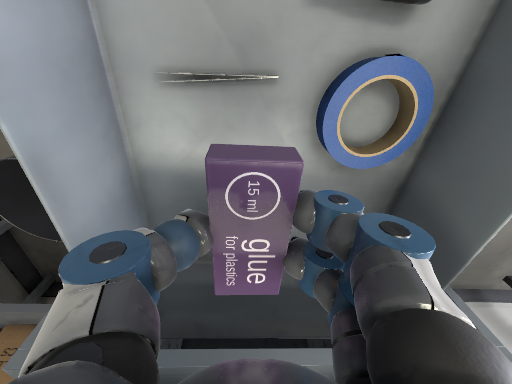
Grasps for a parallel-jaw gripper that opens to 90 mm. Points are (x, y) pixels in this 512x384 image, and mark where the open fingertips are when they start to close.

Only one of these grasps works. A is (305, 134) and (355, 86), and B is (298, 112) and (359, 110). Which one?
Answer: B

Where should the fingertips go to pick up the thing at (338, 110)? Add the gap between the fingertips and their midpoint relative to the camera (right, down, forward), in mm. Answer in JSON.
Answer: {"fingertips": [[381, 93], [409, 47]], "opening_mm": 43, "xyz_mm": [141, -122, 209]}

